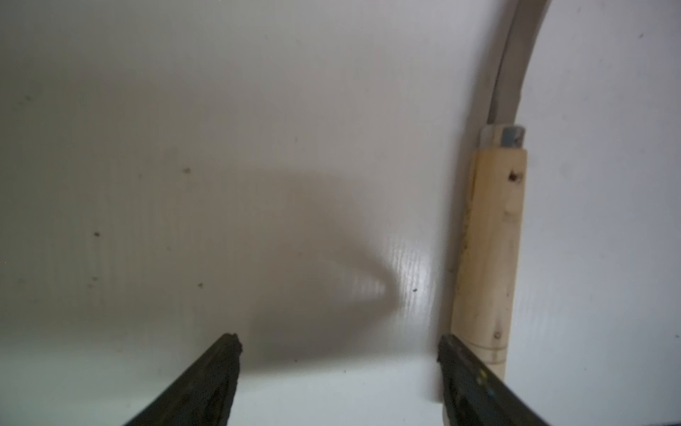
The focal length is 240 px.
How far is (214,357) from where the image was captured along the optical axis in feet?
0.260

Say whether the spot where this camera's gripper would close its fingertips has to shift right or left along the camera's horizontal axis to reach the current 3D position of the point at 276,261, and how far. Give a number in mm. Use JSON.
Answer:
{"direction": "left", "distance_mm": 28}

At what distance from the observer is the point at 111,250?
0.307 ft

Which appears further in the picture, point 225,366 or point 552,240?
point 552,240

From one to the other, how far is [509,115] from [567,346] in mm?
125

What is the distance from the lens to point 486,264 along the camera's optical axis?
0.099 metres

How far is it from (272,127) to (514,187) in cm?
9.8

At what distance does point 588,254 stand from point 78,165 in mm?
232

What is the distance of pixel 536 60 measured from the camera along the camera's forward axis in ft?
0.342

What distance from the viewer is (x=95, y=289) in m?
0.095

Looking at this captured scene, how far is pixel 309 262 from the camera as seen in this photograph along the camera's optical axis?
0.348ft

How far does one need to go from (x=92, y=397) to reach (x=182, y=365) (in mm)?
38

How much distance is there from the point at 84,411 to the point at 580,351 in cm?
24.9

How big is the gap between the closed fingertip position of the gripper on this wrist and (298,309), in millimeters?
25

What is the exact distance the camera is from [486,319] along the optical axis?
0.102 meters

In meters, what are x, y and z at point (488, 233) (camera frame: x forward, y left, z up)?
(0.097, -0.061, -0.008)

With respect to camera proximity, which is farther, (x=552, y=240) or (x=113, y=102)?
(x=552, y=240)

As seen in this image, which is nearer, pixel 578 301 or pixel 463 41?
pixel 463 41

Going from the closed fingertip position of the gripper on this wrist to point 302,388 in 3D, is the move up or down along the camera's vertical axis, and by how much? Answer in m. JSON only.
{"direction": "down", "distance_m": 0.030}

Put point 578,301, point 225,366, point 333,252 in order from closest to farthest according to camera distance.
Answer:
point 225,366 < point 333,252 < point 578,301

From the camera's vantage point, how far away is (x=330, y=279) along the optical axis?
0.109 metres

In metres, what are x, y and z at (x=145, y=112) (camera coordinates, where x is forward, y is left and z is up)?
(0.088, 0.072, 0.035)

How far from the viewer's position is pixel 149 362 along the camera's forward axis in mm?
103

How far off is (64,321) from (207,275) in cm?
5.7

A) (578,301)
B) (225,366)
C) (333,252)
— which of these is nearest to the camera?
(225,366)

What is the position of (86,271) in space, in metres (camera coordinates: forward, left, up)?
(0.094, 0.100, -0.022)

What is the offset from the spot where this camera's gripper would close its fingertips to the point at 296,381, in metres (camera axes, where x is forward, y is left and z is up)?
(0.019, 0.021, -0.026)
